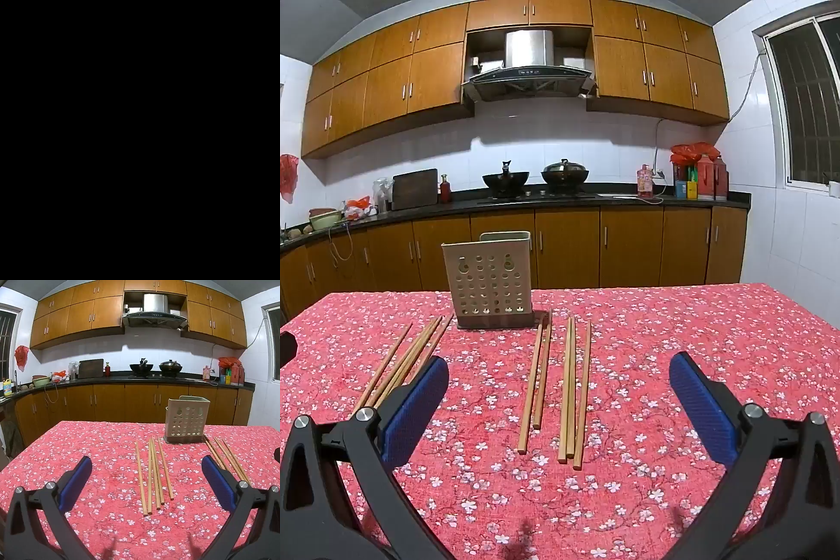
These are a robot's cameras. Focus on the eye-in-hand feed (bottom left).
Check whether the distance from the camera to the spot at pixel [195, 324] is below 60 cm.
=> No
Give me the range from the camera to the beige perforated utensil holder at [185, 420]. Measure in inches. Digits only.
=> 15.1
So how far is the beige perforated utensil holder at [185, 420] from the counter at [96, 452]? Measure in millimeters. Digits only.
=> 280
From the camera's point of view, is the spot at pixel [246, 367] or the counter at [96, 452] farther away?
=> spot at pixel [246, 367]
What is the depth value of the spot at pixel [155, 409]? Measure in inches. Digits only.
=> 61.1
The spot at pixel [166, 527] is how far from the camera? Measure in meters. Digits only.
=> 0.154
